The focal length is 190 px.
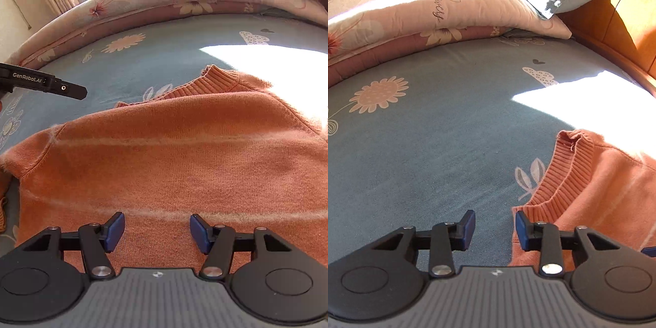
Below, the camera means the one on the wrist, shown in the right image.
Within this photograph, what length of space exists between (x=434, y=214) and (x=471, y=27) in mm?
601

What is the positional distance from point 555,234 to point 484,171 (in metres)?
0.177

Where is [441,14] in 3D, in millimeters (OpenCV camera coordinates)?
(-147, -430, 394)

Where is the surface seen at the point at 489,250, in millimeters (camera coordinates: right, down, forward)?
(-3, 98, 198)

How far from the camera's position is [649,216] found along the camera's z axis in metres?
0.226

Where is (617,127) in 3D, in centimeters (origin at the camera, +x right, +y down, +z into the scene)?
(28.3, -8.7, 35.2)

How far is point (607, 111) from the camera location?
0.381m

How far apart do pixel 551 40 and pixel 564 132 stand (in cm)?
61.3

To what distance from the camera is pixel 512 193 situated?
0.794ft

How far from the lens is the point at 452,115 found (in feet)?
1.034

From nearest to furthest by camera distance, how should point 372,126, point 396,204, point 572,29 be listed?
point 396,204, point 372,126, point 572,29

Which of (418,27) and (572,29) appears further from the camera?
(572,29)

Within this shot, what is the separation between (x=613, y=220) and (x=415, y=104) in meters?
0.389

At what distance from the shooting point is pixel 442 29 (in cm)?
47.2

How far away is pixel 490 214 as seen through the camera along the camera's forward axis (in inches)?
8.81

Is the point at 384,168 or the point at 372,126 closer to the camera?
the point at 384,168

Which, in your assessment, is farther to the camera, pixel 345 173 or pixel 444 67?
pixel 444 67

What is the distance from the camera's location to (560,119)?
1.102 ft

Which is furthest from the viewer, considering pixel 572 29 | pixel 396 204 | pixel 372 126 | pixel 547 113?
pixel 572 29

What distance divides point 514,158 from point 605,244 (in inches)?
8.17

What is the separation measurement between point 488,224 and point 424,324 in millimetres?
186

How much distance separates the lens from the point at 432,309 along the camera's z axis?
39 millimetres

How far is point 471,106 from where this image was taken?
1.097 feet
